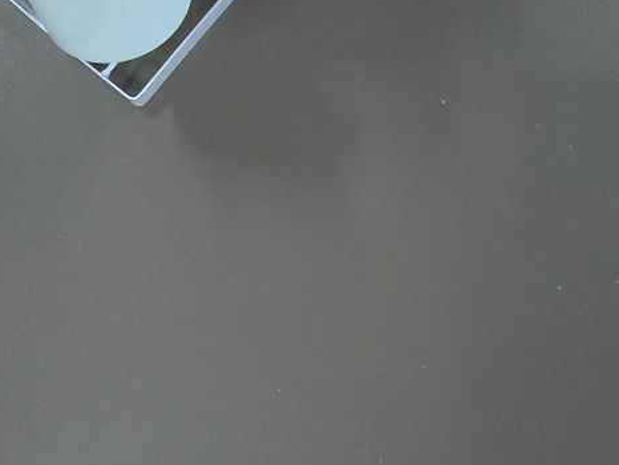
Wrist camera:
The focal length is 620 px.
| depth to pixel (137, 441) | 37.1 centimeters. |
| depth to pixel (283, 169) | 38.4 centimeters. |
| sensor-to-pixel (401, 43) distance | 38.9 centimeters. |
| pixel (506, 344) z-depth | 37.4 centimeters. |
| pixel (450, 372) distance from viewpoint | 37.3 centimeters. |
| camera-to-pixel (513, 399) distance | 37.1 centimeters. |
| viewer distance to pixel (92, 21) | 27.5 centimeters. |
